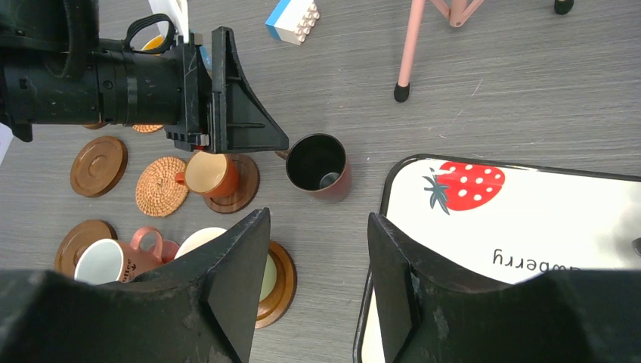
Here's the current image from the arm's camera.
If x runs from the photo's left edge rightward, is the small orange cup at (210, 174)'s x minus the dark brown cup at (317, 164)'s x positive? no
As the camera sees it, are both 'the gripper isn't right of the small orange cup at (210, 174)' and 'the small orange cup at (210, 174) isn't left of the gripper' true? no
